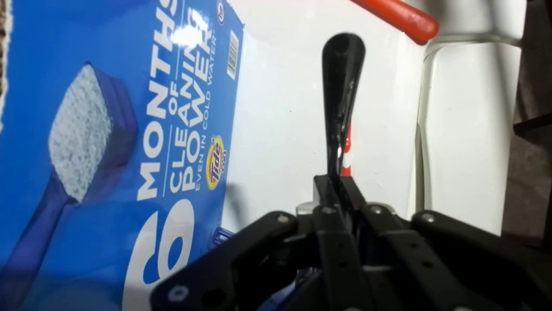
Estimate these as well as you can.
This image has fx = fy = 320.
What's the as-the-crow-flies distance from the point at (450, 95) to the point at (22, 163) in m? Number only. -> 0.355
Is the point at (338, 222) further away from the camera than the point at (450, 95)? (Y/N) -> N
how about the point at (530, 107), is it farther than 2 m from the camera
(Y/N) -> N
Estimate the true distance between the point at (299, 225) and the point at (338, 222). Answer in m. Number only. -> 0.015
